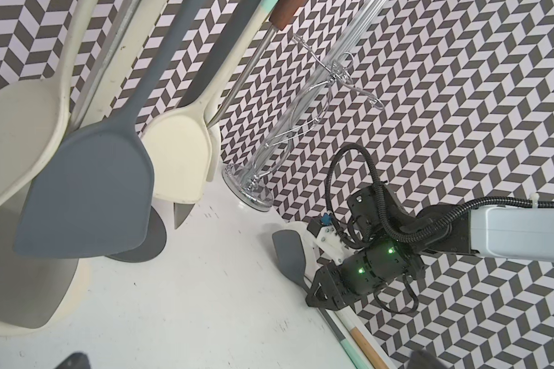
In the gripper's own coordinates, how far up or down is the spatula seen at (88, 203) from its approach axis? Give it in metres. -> Down by 0.034 metres.
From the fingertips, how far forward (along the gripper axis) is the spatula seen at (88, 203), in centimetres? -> 13.6 centimetres.
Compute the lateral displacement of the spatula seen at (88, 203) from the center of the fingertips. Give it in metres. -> Left by 0.104 metres.
